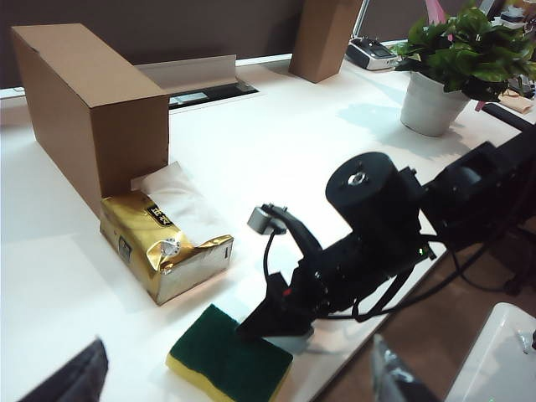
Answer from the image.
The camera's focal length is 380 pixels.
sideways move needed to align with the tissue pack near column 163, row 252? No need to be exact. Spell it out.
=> left eleven centimetres
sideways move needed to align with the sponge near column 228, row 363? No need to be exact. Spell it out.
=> left four centimetres
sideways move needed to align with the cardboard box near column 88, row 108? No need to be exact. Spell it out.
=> left eighteen centimetres
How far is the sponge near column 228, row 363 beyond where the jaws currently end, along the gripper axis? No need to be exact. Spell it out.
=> eighteen centimetres
